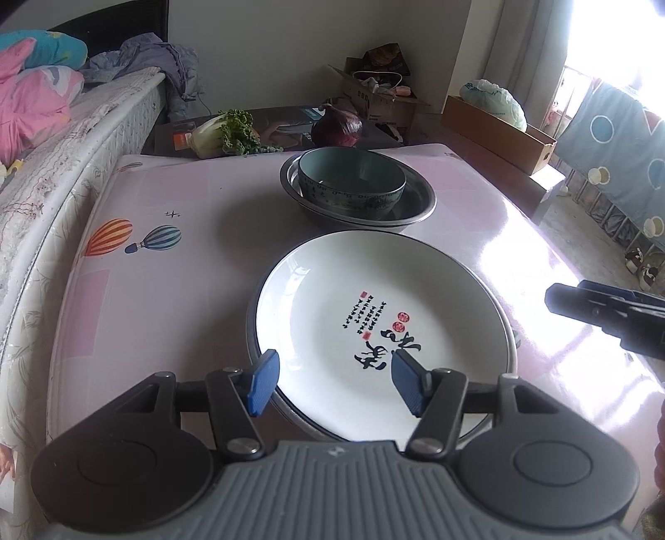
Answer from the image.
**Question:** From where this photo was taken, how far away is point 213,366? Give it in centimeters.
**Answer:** Maybe 20.5 centimeters.

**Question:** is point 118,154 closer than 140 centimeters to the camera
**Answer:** Yes

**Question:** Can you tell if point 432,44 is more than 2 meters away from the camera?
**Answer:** No

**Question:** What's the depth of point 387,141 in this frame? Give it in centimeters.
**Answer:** The camera is 66.6 centimeters from point 387,141.

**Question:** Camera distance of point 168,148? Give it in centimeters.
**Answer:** It's about 53.6 centimeters away.

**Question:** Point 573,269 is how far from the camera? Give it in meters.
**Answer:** Roughly 0.364 meters from the viewpoint.

